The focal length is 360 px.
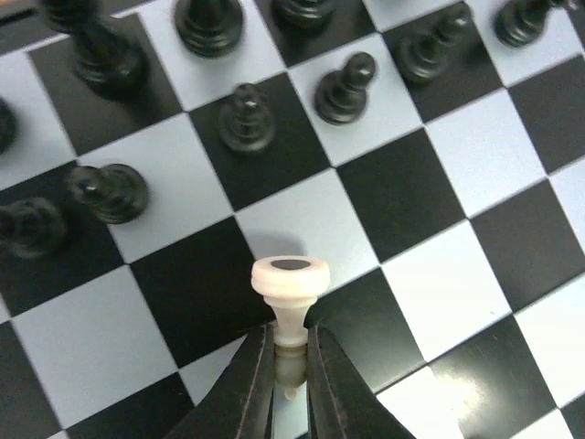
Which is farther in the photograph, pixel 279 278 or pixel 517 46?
pixel 517 46

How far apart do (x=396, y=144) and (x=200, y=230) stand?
6.3 cm

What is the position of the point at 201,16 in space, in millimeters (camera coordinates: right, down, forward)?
(-22, -52, 90)

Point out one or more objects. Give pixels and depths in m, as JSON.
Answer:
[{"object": "cream-white pawn", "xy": [290, 279], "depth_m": 0.081}, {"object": "black pawns", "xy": [346, 89], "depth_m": 0.091}]

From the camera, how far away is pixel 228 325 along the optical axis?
9.8cm

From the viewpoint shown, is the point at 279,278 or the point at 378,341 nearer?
the point at 279,278

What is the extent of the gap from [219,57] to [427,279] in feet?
0.289

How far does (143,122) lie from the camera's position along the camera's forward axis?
0.098 m

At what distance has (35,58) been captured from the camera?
9.5cm

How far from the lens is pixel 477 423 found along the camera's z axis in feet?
0.345

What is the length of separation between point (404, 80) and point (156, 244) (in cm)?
8.7

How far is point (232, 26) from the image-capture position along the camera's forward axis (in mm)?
95

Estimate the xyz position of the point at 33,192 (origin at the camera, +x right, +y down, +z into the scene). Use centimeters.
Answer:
(-6.7, -0.8, 9.3)

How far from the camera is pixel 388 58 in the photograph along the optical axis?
4.26 inches

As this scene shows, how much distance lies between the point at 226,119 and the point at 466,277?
8.4cm

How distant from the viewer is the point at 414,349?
0.104 metres

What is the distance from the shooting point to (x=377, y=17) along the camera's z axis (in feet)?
0.356
